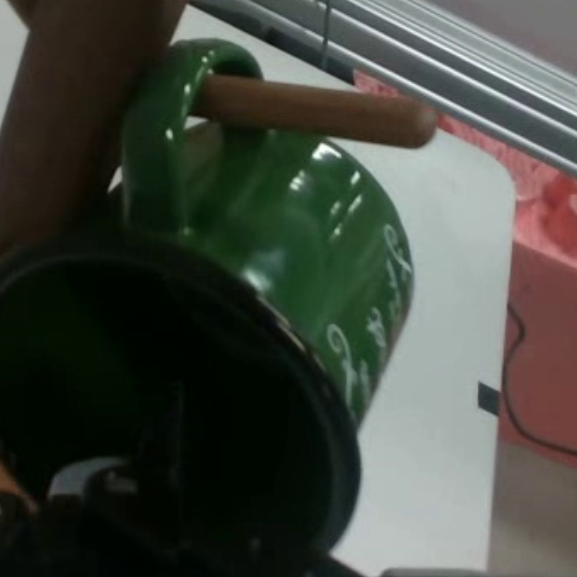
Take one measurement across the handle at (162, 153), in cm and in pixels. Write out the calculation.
Real size ~ 4.1 cm
Edges: (127, 223), (219, 40)
Size in the image = sqrt((219 - 127)**2 + (223 - 40)**2) = 205 px
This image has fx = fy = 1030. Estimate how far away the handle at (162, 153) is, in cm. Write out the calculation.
Depth = focal length * real size / size in the image = 1030 * 4.1 / 205 = 20.6 cm
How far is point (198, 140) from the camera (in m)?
0.22
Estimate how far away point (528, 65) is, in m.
0.96
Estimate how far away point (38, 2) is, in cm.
19.2
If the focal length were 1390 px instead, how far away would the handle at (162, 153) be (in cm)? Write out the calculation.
Depth = focal length * real size / size in the image = 1390 * 4.1 / 205 = 27.8 cm
